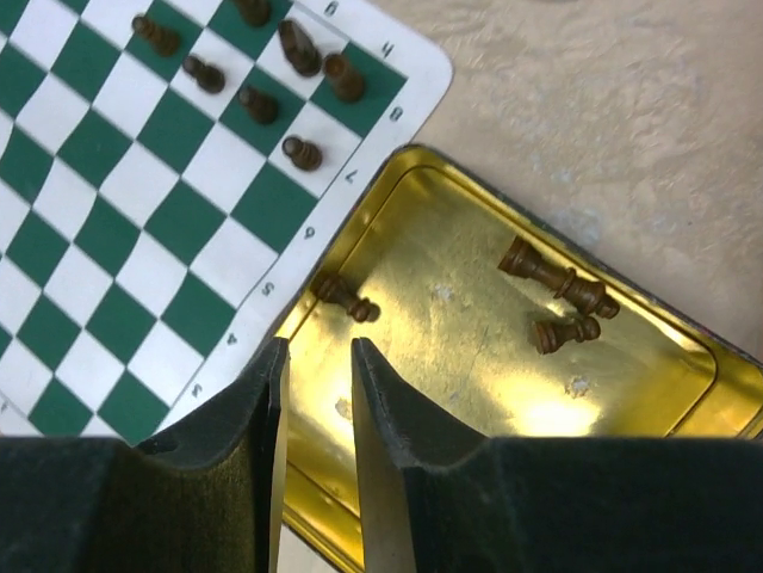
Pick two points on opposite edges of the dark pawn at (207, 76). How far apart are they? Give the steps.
Actual size ≈ 2.5 cm
Edge pixels: (187, 56), (221, 90)
Size in pixels = √((221 - 187)² + (90 - 56)²) = 48 px
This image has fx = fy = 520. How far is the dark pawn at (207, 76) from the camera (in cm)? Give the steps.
Depth = focal length · actual size / size in pixels = 520 · 2.5 / 48 = 27.1 cm
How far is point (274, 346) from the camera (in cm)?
13.3
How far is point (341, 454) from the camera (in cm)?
27.3
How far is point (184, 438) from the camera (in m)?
0.08
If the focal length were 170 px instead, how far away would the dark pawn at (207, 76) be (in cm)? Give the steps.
Depth = focal length · actual size / size in pixels = 170 · 2.5 / 48 = 8.9 cm
